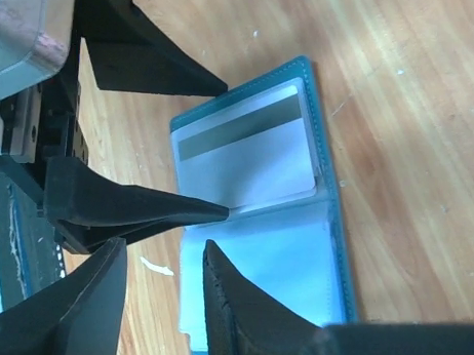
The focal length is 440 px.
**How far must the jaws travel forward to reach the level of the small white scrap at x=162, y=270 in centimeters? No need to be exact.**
Roughly 7 centimeters.

